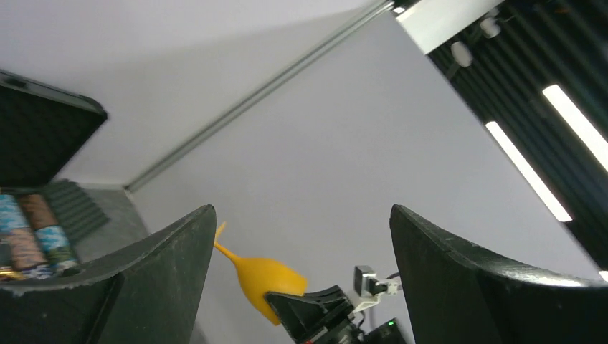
Guess how far the point at x=62, y=298 is from the lens.
=> 54 millimetres
Guess how far the point at x=144, y=320 is from the lens.
=> 82 millimetres
Guess how far the point at x=567, y=188 is from the lens.
=> 2371 millimetres
Guess how far the point at x=582, y=304 is from the lens.
=> 47 millimetres
